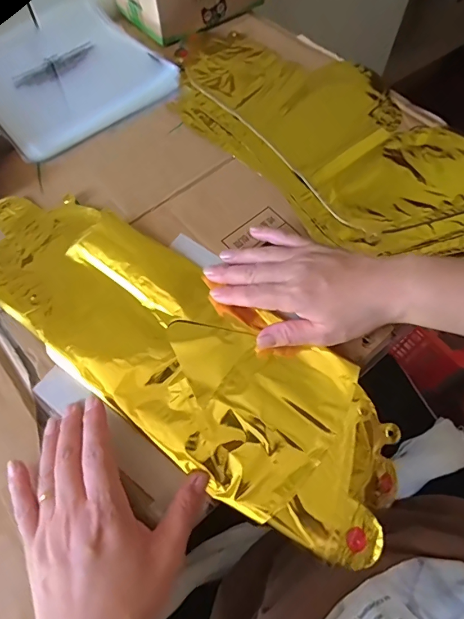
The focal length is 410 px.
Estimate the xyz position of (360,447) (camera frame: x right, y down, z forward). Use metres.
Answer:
(0.100, 0.106, 0.330)

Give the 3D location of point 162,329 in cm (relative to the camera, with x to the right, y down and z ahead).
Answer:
(-6.1, 1.7, 35.7)

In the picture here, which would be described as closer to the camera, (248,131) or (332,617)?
(332,617)

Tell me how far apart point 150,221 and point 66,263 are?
0.091 m

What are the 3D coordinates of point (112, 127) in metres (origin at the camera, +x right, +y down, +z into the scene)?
(-0.143, -0.218, 0.472)

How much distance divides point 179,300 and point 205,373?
0.245ft

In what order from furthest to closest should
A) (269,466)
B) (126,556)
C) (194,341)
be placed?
(194,341) → (269,466) → (126,556)

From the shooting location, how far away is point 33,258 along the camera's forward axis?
1.265ft

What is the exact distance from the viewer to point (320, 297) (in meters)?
0.320

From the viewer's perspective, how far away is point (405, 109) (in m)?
0.486

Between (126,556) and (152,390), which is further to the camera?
(152,390)

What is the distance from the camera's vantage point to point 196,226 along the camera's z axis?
40.8cm

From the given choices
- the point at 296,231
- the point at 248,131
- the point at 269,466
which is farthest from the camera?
the point at 248,131

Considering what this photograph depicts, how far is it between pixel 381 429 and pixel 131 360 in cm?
21.1

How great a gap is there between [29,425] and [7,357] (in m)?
0.064

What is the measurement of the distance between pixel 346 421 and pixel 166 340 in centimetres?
16.0

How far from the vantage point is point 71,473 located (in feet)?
0.923

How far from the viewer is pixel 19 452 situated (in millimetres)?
322

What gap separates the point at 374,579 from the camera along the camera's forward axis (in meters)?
0.343

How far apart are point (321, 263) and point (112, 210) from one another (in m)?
0.217

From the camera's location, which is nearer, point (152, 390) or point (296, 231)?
point (152, 390)

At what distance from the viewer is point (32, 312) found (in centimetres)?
36.0

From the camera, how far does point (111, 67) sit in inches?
20.17
